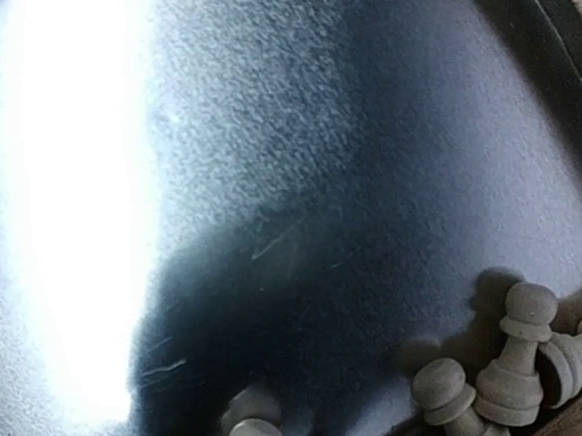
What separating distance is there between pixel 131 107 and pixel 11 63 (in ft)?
0.087

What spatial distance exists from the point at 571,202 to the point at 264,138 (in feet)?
0.216

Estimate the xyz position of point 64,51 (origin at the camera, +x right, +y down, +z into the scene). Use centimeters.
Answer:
(-4.0, -3.1, 7.3)

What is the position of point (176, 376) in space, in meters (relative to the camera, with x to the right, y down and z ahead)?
(-0.022, 0.031, 0.084)

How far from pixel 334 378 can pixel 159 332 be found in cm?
3.6

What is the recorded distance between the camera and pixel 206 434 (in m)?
0.087

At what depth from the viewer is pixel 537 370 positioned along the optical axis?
0.270 ft

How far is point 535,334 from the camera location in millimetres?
79

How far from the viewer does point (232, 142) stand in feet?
0.256

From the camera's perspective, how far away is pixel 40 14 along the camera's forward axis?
0.071 m

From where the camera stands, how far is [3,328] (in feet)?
0.261

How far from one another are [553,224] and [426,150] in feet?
0.110

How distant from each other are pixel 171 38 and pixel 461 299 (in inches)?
2.90

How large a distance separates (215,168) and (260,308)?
2.7 centimetres

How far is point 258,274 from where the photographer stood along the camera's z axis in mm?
82

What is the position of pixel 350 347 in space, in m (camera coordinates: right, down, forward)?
(0.012, 0.025, 0.087)

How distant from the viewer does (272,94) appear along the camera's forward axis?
77 millimetres

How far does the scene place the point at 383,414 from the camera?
0.090 meters
